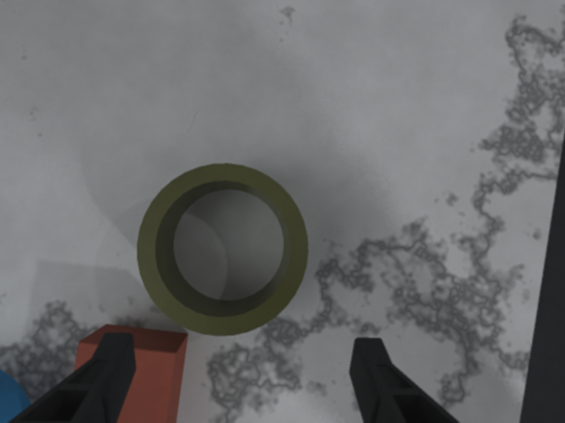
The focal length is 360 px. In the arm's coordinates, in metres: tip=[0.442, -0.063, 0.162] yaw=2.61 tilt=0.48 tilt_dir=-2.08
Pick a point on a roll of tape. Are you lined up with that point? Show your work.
Roll of tape: pixel (169, 275)
Going straight down, the gripper lands at: (249, 284)
Gap right in the image ≈ -0.049 m
Gap up in the image ≈ 0.010 m
Image right, in the arm's axes = (cos(yaw), sin(yaw)) = (cos(2.61), sin(2.61)) = (-0.862, 0.507)
Image up, in the arm's axes = (-sin(yaw), cos(yaw)) = (-0.507, -0.862)
Move = gap right * image right + gap up * image up = -0.049 * (-0.862, 0.507) + 0.010 * (-0.507, -0.862) = (0.037, -0.033) m
Target = tip + move = (0.442, -0.063) + (0.037, -0.033) = (0.479, -0.096) m
Distance to move = sqrt(0.037^2 + (-0.033)^2) = 0.050 m
Lined up (within 0.02 m)? 0.050 >= 0.02, so no
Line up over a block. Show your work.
Block: pixel (151, 374)
Going straight down, the gripper lands at: (249, 284)
Gap right in the image ≈ -0.052 m
Gap up in the image ≈ -0.043 m
Image right, in the arm's axes = (cos(yaw), sin(yaw)) = (cos(2.61), sin(2.61)) = (-0.862, 0.507)
Image up, in the arm's axes = (-sin(yaw), cos(yaw)) = (-0.507, -0.862)
Move = gap right * image right + gap up * image up = -0.052 * (-0.862, 0.507) + (-0.043) * (-0.507, -0.862) = (0.067, 0.011) m
Target = tip + move = (0.442, -0.063) + (0.067, 0.011) = (0.509, -0.052) m
Distance to move = sqrt(0.067^2 + 0.011^2) = 0.068 m
Lined up already (within 0.02 m)? 0.068 >= 0.02, so no
